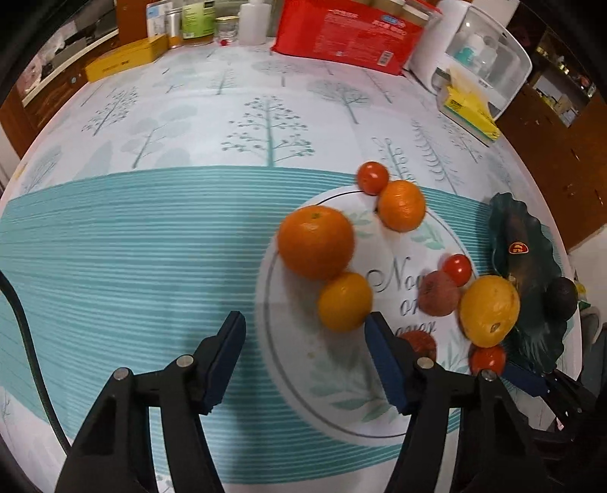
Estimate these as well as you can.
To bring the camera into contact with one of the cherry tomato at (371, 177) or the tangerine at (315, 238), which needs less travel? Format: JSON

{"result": "the tangerine"}

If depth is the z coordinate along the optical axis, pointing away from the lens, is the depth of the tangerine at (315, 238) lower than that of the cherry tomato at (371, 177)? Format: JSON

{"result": "yes"}

